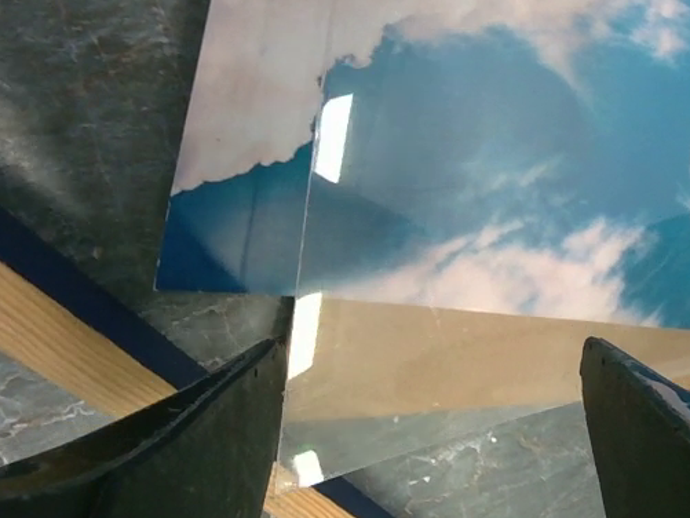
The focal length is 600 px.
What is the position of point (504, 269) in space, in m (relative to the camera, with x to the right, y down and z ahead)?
(0.050, 0.003, 0.180)

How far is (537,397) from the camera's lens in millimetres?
224

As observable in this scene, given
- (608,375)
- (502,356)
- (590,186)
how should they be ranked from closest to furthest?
(608,375), (590,186), (502,356)

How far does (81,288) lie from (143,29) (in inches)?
2.25

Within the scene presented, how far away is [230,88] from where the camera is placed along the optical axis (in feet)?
0.418

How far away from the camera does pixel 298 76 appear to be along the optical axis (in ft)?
0.428

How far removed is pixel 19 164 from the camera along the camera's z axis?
131mm

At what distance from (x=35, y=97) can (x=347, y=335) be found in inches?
3.68

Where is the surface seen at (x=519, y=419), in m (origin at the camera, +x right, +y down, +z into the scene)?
(0.071, 0.066, 0.234)

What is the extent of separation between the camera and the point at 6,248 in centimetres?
12.4

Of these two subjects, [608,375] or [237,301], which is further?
[237,301]

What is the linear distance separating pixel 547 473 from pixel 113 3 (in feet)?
0.815

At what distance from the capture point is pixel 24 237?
0.438 ft

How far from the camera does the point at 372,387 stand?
188 millimetres

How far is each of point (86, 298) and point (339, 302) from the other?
61mm

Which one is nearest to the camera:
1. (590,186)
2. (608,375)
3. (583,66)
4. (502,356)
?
(608,375)

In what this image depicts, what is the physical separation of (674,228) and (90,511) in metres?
0.197

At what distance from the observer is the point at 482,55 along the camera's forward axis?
0.463ft

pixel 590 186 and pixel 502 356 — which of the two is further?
pixel 502 356

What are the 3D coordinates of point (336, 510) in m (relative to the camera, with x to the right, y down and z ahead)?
(-0.002, 0.081, 0.193)

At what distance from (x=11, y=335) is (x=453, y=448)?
0.160 m

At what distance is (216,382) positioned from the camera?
114mm

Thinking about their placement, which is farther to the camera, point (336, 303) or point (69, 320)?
point (336, 303)
